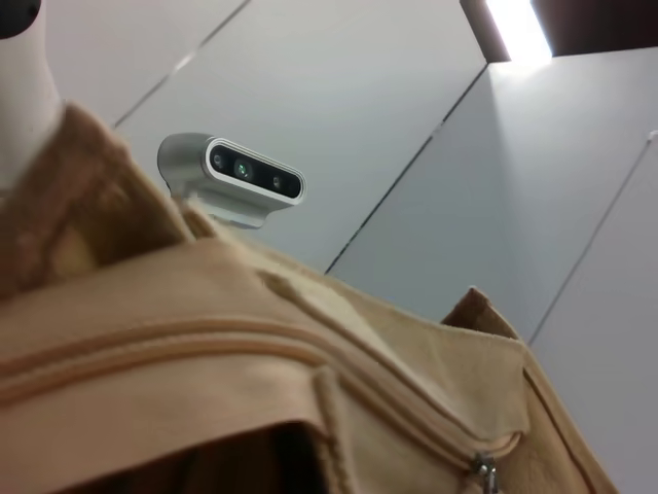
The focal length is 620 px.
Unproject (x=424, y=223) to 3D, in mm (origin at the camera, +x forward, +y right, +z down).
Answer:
(966, 137, -38)

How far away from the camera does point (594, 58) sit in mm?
1020

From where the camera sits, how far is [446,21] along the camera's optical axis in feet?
3.649

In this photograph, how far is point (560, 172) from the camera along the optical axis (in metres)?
0.879

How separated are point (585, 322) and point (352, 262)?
395mm

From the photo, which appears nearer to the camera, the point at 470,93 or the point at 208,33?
the point at 208,33

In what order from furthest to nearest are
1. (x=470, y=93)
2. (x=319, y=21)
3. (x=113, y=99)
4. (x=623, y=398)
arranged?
(x=470, y=93)
(x=319, y=21)
(x=113, y=99)
(x=623, y=398)

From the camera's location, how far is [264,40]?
2.905 ft

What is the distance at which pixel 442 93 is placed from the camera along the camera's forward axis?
1.129m

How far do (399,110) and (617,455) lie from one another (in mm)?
664

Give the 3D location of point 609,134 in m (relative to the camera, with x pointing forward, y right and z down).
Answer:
(0.878, 0.382, -0.160)

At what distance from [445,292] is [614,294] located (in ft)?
0.708

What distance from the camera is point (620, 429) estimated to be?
595 mm

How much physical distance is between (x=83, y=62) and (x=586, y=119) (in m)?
0.692

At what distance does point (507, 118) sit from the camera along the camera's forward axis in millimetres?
1038

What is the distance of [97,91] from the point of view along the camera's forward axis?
74.9 cm

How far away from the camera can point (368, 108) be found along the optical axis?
3.356 feet

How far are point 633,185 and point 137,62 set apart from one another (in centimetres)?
63.8

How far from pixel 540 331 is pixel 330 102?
0.477 metres

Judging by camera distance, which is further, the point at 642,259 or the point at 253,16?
the point at 253,16

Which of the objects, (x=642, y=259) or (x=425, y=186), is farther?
(x=425, y=186)

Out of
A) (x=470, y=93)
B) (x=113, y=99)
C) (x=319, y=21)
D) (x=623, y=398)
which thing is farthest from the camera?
(x=470, y=93)

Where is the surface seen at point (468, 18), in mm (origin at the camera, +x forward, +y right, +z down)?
(1150, 242, -422)
